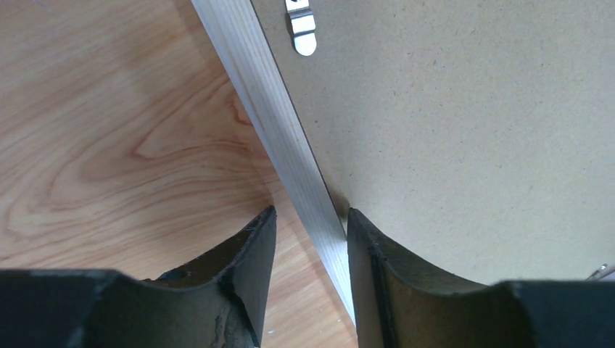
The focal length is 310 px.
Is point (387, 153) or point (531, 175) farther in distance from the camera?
point (531, 175)

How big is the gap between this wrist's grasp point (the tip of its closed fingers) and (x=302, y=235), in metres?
0.022

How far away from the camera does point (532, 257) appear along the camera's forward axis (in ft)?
0.776

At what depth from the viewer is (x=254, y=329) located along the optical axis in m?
0.091

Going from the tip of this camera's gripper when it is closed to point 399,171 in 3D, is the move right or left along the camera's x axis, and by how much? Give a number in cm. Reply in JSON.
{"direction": "right", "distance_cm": 4.5}

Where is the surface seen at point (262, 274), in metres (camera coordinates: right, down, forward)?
(-0.016, 0.032, 0.102)

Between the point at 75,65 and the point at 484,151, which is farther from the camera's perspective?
the point at 484,151

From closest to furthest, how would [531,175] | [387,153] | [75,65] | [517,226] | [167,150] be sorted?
1. [75,65]
2. [167,150]
3. [387,153]
4. [531,175]
5. [517,226]

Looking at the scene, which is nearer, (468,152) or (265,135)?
(265,135)

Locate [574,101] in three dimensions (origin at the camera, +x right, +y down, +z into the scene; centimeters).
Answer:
(14.2, -4.1, 16.9)

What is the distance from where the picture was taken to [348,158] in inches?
5.77

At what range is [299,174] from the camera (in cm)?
13.9

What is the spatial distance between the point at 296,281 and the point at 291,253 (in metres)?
0.023

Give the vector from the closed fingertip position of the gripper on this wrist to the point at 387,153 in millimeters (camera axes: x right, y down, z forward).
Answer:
(37, -29, 2)

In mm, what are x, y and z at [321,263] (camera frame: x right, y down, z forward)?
(5, 50, 181)

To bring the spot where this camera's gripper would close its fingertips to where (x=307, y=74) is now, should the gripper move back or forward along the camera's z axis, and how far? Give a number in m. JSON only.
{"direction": "back", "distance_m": 0.027}

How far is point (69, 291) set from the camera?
1.27 inches

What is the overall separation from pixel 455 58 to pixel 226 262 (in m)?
0.125

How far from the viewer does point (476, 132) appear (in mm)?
160

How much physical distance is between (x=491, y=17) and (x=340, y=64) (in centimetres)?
6.9

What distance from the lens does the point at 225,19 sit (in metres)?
0.104

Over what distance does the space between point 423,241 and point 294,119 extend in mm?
116

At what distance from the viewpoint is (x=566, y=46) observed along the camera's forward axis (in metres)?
0.149

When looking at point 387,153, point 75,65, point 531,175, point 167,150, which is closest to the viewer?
point 75,65

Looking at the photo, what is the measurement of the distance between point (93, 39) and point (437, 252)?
204 millimetres

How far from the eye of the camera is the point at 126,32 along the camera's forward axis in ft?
0.325
